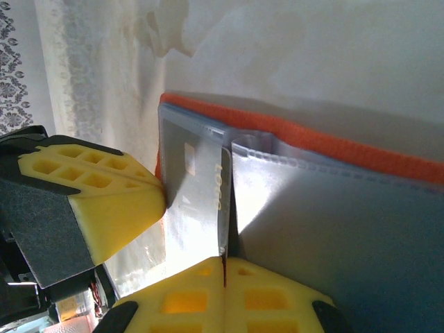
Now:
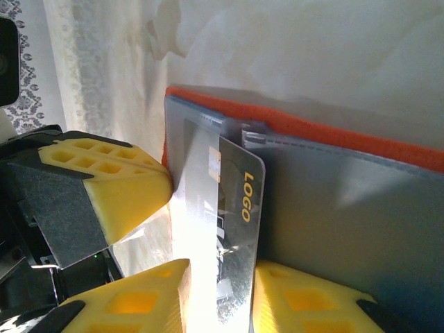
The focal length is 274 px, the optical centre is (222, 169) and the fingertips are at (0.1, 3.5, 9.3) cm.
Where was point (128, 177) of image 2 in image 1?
[118, 192]
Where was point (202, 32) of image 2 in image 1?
[214, 29]
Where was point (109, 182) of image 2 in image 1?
[97, 198]
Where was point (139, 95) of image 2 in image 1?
[135, 92]
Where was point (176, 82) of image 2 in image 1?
[174, 87]
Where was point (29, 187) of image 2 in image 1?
[6, 202]
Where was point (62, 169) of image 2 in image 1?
[44, 182]
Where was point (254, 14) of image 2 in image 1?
[283, 12]
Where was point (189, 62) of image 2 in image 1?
[196, 62]
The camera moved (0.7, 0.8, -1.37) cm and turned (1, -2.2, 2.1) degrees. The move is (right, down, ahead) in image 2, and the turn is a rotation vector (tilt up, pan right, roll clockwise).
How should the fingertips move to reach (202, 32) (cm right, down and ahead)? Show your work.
Match in image 1: (214, 29)
Lens distortion: small
With the camera's turn undone = (214, 29) rotated by (-1, 2.2, -2.1) degrees = (220, 35)
Disparity in x = 220 − 202 = 18 px
Pixels from centre = 220 − 222 = -2 px
Depth = (focal length × move right − pixels from centre × move ahead) / disparity = (274 × 0.7 − (-2) × (-1.37)) / 18 = (191.8 − 2.74) / 18 = 189.06 / 18 = 10.5 cm
Right of the camera = (x − centre x) × depth / focal length = (202 − 222) × 10.5 / 274 = -0.8 cm
Down from the camera = (y − centre y) × depth / focal length = (32 − 169) × 10.5 / 274 = -5.2 cm
From the fingertips = (right, down, depth) − fingertips = (-0.8, -5.2, 10.5) − (0.1, 3.5, 9.3) = (-0.9, -8.7, 1.2) cm
Between the fingers? no
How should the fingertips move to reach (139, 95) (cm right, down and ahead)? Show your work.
Match in image 1: (135, 92)
Lens distortion: small
With the camera's turn undone = (135, 92) rotated by (-1, 2.2, -2.1) degrees = (144, 101)
Disparity in y = 101 − 95 = 6 px, too small to triangulate
Estimated depth ≈ 17.8 cm
Right of the camera = (x − centre x) × depth / focal length = (139 − 222) × 17.8 / 274 = -5.4 cm
Down from the camera = (y − centre y) × depth / focal length = (95 − 169) × 17.8 / 274 = -4.8 cm
From the fingertips = (right, down, depth) − fingertips = (-5.4, -4.8, 17.8) − (0.1, 3.5, 9.3) = (-5.5, -8.3, 8.5) cm
Between the fingers? no
